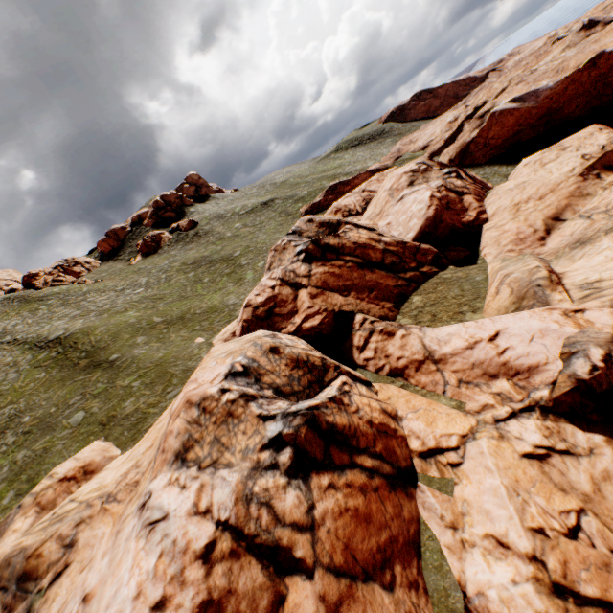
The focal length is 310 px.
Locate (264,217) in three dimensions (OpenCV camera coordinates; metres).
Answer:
(-7.47, -15.89, 54.97)

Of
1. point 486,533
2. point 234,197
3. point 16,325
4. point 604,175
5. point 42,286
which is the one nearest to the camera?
point 486,533

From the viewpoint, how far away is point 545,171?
1057 inches

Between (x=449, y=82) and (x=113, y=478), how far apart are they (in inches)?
3848

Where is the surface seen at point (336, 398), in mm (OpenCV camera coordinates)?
(1277, 3911, 12969)

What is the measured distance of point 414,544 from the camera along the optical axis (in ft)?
35.4

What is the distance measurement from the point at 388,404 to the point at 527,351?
6.72m

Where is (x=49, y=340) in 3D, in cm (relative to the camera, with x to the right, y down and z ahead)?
(-2829, 374, 3372)

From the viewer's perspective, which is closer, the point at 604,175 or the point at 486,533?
the point at 486,533

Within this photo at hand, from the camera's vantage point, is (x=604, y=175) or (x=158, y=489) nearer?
(x=158, y=489)

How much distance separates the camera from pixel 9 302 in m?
47.2

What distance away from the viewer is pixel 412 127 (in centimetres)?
7088

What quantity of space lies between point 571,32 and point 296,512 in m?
85.8

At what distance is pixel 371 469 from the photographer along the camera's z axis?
11.5m

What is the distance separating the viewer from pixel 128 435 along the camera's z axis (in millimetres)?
20500

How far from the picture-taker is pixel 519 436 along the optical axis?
12.1 metres

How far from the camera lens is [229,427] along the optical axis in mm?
11250

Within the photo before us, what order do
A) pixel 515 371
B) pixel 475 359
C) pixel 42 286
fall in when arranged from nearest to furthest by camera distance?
pixel 515 371 → pixel 475 359 → pixel 42 286

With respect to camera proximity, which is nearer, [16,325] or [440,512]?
[440,512]

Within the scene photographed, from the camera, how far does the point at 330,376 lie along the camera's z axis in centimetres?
1507

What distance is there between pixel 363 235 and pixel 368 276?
4256mm

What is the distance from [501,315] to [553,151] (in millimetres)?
23261

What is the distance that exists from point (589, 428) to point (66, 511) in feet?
73.5
